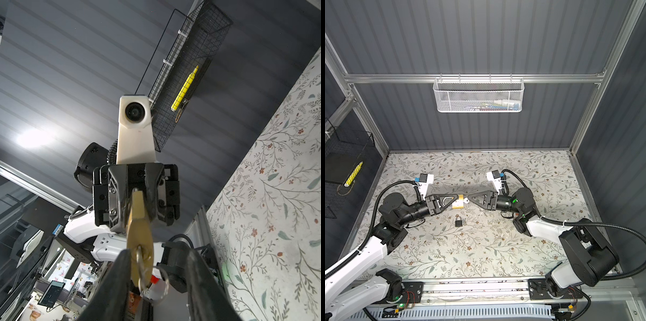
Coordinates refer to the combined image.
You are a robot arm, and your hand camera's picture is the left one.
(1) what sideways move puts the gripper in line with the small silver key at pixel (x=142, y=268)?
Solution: left 0.009 metres
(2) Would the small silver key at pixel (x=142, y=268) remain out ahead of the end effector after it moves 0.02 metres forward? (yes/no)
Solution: no
